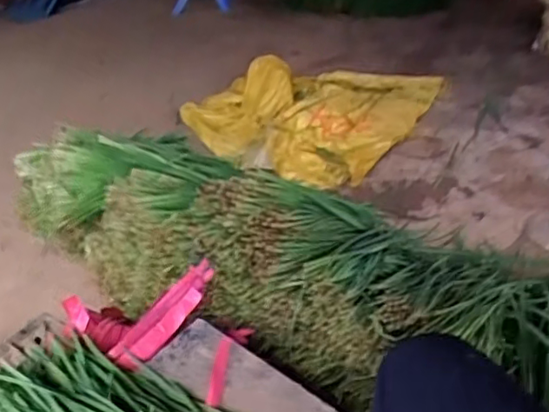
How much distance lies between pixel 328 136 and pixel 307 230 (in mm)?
892

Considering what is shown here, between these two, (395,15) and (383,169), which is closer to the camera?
(383,169)

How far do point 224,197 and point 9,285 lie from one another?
2.410 feet

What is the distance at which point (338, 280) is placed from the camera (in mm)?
745

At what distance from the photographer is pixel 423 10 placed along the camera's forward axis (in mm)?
2597

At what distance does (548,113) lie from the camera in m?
1.680

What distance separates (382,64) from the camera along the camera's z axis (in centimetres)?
225.8

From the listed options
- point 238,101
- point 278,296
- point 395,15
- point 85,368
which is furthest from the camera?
point 395,15

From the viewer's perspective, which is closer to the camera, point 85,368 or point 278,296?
point 85,368

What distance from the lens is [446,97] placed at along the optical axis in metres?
1.821

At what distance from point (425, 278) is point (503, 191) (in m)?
0.648

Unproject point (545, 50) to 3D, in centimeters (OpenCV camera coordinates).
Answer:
(89.2, -51.1, 195.3)

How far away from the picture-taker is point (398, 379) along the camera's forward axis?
1.753ft

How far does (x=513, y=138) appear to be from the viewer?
154.8cm

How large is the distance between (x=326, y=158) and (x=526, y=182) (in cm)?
48.7

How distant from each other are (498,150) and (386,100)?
408mm

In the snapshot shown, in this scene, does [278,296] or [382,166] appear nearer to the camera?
[278,296]

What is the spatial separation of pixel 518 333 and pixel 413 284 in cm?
15.9

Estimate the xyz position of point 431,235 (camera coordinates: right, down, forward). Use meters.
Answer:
(0.339, 0.063, 1.287)

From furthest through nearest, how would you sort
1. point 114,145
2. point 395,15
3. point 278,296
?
1. point 395,15
2. point 114,145
3. point 278,296

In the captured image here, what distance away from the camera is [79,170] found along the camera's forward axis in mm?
1095

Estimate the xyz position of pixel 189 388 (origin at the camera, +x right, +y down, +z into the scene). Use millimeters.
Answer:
(-91, 196, 646)

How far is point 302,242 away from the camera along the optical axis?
781 mm
